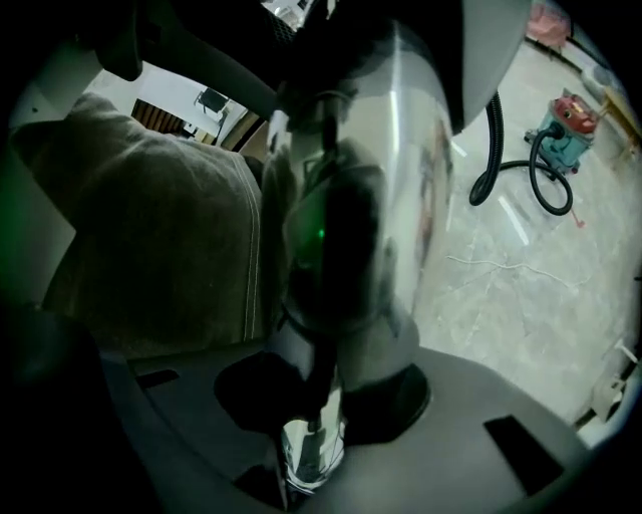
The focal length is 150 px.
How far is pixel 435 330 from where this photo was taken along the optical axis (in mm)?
643

